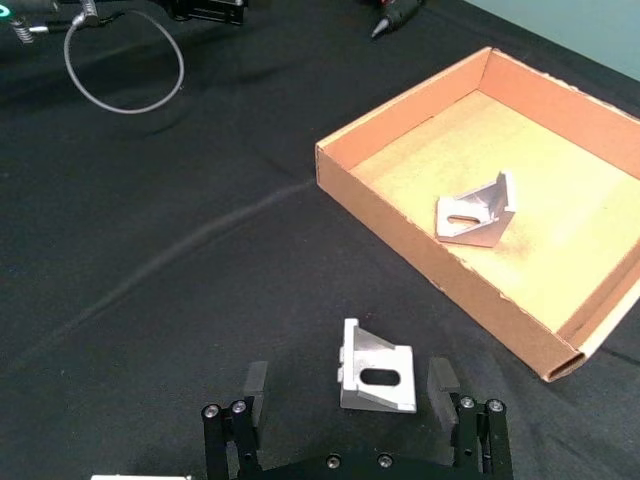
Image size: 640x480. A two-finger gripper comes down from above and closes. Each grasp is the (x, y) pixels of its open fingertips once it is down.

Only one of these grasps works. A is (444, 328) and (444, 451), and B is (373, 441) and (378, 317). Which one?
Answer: B

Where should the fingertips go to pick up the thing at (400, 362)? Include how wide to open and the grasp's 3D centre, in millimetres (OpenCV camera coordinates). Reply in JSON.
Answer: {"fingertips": [[319, 370], [382, 374]], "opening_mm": 33, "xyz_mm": [17, 70, 210]}

